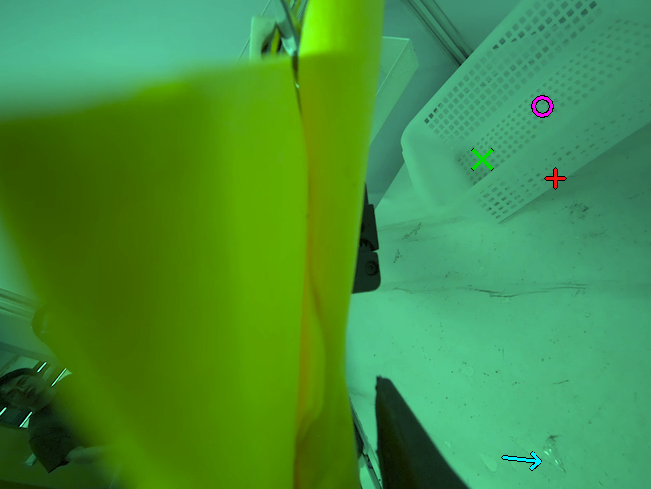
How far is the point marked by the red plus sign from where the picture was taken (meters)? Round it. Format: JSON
{"value_m": 0.34}
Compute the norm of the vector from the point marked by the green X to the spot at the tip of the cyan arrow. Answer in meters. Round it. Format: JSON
{"value_m": 0.39}
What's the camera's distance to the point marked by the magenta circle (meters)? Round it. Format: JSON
{"value_m": 0.43}
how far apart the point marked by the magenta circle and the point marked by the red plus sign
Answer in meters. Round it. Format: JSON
{"value_m": 0.16}
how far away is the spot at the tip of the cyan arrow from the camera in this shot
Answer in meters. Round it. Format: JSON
{"value_m": 0.26}
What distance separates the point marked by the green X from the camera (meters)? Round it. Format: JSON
{"value_m": 0.48}
